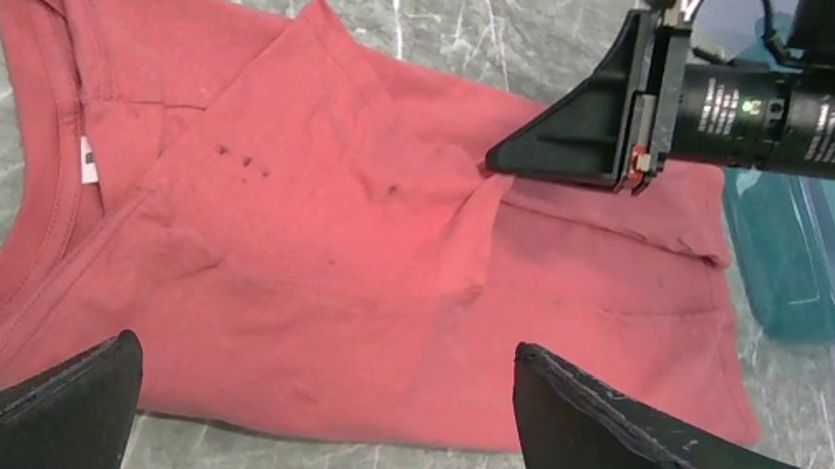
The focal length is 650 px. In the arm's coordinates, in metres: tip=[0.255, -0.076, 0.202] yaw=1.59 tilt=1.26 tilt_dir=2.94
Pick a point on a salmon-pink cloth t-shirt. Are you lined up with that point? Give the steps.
Salmon-pink cloth t-shirt: pixel (317, 264)
Spot straight below the gripper: (109, 417)
Gap right in the picture: about 0.102 m
Gap up in the picture: about 0.092 m
Picture right, in the arm's axes = (cos(yaw), sin(yaw)) = (cos(1.59), sin(1.59)) = (-0.019, 1.000)
Picture up, in the arm's axes = (-sin(yaw), cos(yaw)) = (-1.000, -0.019)
Move = gap right * picture right + gap up * picture up = 0.102 * (-0.019, 1.000) + 0.092 * (-1.000, -0.019) = (-0.094, 0.100) m
Target = tip + move = (0.255, -0.076) + (-0.094, 0.100) = (0.161, 0.024) m
Distance to move = sqrt((-0.094)^2 + 0.100^2) = 0.137 m
Lined up (within 0.02 m)? 0.137 >= 0.02, so no
